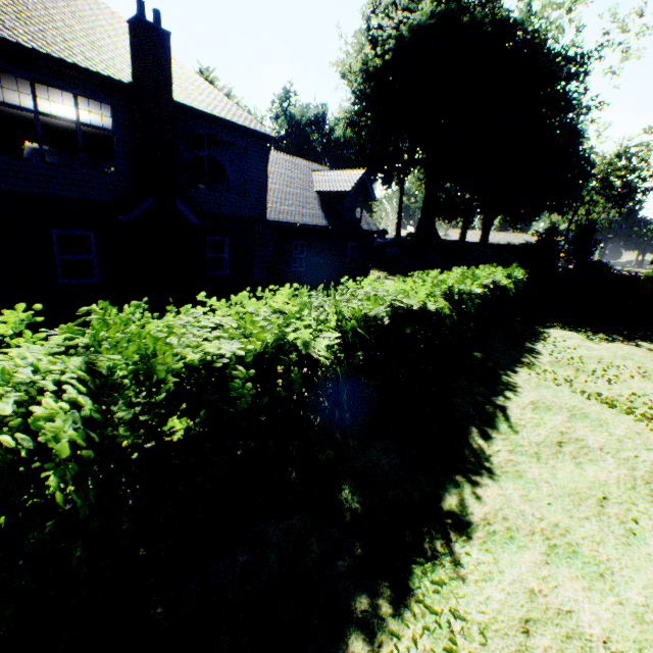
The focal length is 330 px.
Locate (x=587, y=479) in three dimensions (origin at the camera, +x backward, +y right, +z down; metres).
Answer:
(-5.52, 4.41, 2.58)

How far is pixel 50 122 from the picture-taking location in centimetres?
1450

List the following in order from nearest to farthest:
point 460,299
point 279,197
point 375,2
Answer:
point 460,299, point 279,197, point 375,2

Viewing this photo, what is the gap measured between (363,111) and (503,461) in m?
48.7

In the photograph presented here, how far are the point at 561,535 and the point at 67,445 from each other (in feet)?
18.6

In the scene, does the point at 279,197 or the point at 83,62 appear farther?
the point at 279,197

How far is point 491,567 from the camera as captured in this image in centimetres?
383

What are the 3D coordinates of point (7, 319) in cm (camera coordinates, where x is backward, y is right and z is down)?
(-323, -315, -7)

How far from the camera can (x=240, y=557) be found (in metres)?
3.53

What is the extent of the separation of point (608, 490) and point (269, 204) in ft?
51.8

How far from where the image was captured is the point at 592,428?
22.1 ft

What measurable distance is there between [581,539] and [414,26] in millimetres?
42086

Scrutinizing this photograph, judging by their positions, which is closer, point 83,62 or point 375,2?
point 83,62

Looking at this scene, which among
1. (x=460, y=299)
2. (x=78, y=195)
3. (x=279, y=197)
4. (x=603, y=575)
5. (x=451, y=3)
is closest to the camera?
(x=603, y=575)

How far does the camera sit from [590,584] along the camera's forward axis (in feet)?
12.1

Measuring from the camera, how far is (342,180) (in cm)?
2017

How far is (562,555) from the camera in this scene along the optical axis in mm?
4031

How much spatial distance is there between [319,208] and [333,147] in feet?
148

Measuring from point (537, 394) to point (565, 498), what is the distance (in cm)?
335

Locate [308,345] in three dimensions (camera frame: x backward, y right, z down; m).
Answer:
(-3.87, -0.21, 0.22)

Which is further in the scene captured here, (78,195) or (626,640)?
(78,195)

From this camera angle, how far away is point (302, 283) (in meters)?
18.5

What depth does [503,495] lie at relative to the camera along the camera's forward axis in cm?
490
